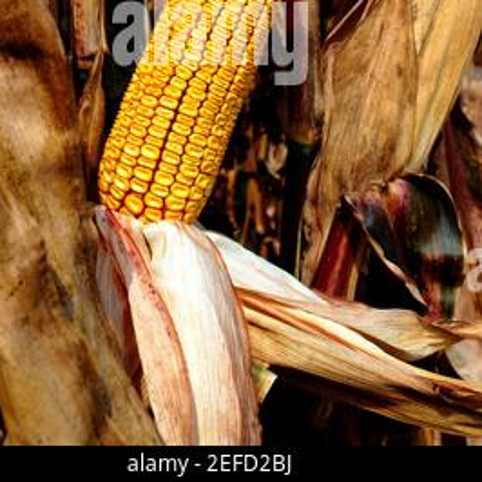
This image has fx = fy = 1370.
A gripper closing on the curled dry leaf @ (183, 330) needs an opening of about 49 mm.
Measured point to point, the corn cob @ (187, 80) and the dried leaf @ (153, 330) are 123 mm apart.
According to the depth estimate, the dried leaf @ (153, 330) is 618 mm from the camera.
